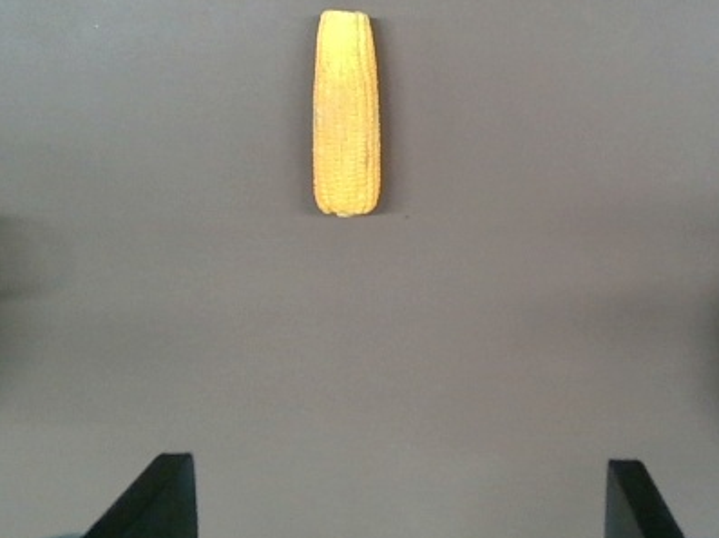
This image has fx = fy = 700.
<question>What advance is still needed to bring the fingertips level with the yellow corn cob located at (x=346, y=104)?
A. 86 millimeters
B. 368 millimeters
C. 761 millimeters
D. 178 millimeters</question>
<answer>B</answer>
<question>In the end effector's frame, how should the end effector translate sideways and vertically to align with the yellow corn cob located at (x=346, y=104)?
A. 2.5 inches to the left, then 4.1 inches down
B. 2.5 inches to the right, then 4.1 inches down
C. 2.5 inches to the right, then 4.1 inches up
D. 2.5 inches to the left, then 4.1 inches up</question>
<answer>D</answer>
